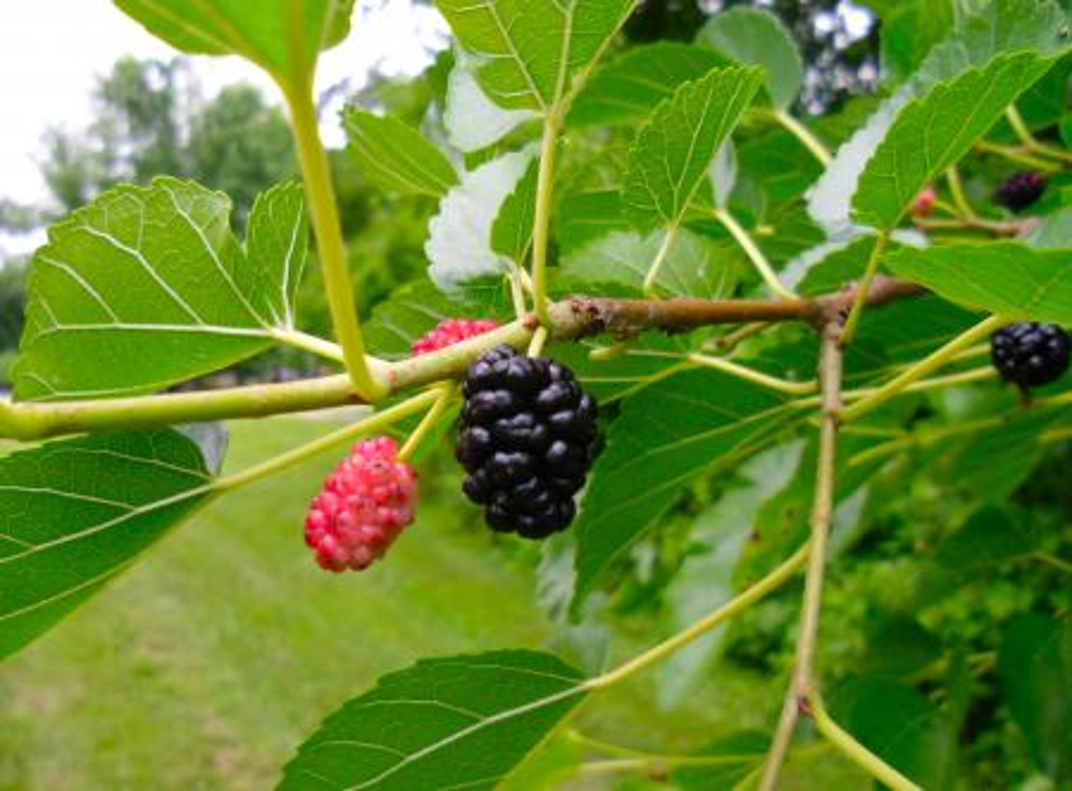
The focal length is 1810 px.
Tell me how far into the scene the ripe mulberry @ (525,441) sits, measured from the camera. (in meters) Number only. 0.211
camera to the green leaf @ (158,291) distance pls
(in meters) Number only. 0.215
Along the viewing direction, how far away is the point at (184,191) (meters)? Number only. 0.217
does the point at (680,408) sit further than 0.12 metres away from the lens yes
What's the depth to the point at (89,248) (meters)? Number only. 0.212
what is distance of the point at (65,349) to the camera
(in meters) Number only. 0.209
